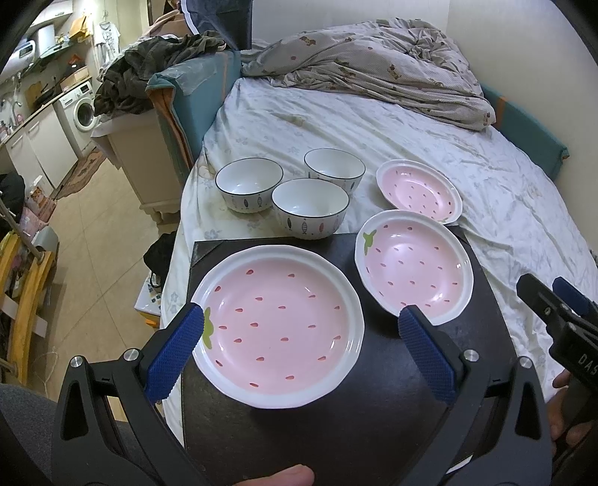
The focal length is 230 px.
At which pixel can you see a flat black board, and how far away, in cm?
(336, 411), 20.3 cm

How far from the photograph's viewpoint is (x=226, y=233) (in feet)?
1.149

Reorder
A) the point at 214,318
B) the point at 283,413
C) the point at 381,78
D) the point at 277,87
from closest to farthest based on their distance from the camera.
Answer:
the point at 283,413 → the point at 214,318 → the point at 381,78 → the point at 277,87

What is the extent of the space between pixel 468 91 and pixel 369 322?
1131 mm

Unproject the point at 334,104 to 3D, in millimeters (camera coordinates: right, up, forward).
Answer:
(124, 496, 735)

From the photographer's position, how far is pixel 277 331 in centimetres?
25.6

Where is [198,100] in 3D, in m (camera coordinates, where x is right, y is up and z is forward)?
(-0.236, 0.323, 0.424)

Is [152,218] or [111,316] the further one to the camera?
[152,218]

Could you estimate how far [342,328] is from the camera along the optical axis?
250 millimetres

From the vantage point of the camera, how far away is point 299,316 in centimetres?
27.0

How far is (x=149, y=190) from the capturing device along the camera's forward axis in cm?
76.3

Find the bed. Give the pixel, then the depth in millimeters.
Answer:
(374, 123), 618 millimeters

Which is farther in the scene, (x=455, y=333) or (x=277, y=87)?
(x=277, y=87)

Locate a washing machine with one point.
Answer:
(84,112)

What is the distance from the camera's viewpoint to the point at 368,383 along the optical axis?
223 mm

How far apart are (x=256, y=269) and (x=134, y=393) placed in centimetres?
25.1

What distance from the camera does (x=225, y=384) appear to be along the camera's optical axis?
0.192m

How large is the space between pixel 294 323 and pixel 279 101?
75.8 centimetres

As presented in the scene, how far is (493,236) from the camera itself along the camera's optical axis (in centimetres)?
35.9

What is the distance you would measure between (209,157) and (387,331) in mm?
465
